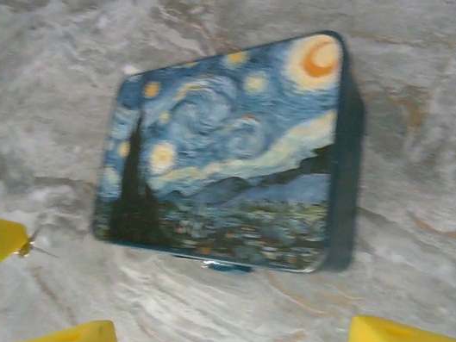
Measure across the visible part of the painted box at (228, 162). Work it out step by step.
True size ≈ 12.8 cm
Edge pixels: (220, 263), (238, 51)
Size in pixels = √((238 - 220)² + (263 - 51)²) = 213 px
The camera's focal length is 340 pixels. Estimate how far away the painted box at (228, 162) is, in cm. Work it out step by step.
Distance = focal length × true size / size in pixels = 340 × 12.8 / 213 = 20.4 cm
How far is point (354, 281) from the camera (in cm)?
21.7
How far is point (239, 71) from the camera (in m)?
0.202
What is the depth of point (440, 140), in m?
0.207
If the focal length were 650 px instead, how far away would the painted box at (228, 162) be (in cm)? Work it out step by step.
Distance = focal length × true size / size in pixels = 650 × 12.8 / 213 = 39.1 cm
